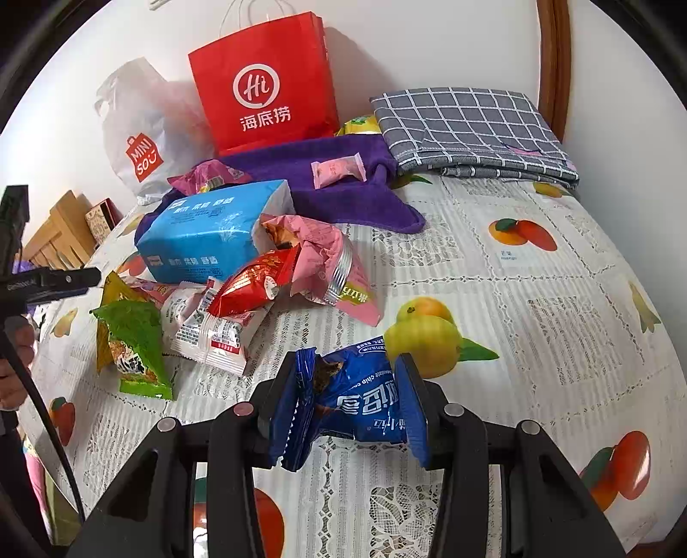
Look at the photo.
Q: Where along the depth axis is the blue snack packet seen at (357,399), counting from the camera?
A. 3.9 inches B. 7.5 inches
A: A
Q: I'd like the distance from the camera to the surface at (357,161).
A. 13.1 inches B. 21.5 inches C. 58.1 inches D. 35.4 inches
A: A
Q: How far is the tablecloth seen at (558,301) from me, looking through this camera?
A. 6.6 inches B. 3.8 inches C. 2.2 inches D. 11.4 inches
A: A
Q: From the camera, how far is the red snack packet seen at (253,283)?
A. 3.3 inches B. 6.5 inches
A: B
